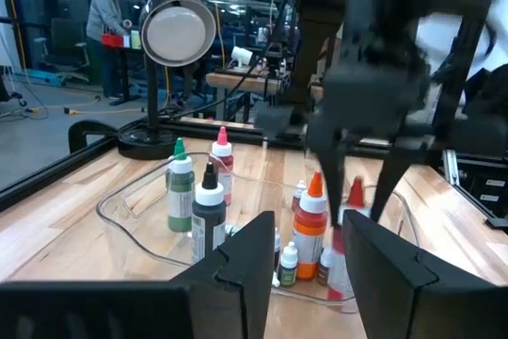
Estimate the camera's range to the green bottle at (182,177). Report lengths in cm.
37 centimeters.

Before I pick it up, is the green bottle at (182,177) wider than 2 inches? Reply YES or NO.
NO.

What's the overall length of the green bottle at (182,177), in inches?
5 inches.

